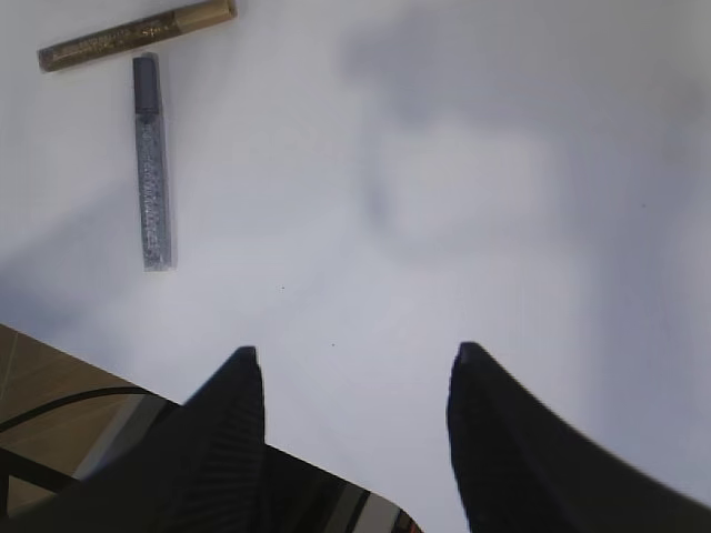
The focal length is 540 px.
Operator: In an unaltered print of this photo, which half, right or left, should you tell a friend to check for the silver tube @ (153, 177)?
Robot: Left
Operator: Reading the image line by line, starting at the top like a page of text, which of the gold tube @ (134, 36) or the silver tube @ (153, 177) comes later?
Robot: The silver tube
